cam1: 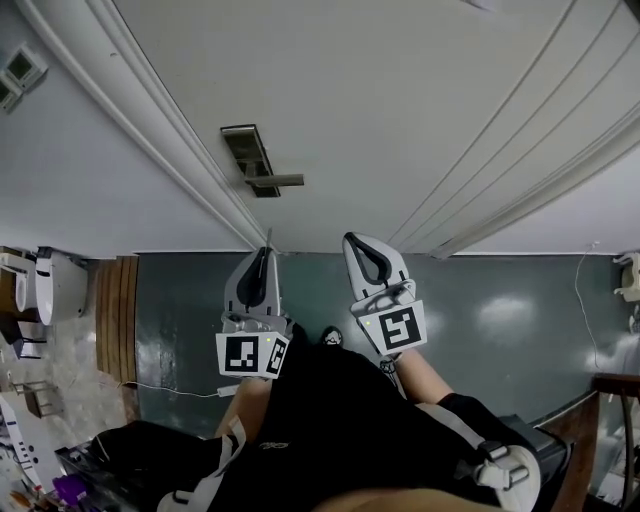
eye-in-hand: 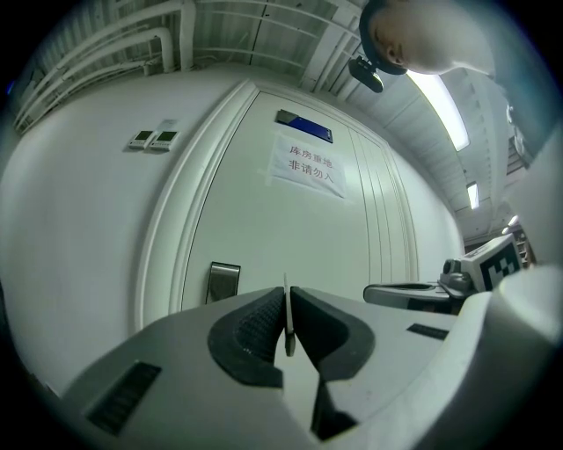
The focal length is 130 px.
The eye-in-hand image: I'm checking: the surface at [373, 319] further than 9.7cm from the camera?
No.
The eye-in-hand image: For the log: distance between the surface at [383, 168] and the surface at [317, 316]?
Approx. 94.0cm.
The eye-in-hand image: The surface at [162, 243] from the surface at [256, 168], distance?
Approx. 33.3cm.
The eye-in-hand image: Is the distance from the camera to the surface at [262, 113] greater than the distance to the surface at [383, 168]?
No.
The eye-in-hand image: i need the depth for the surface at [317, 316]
Approx. 7.0cm.
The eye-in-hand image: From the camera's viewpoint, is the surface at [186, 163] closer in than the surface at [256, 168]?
Yes.
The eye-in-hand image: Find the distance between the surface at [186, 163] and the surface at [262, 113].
Approx. 41.1cm.
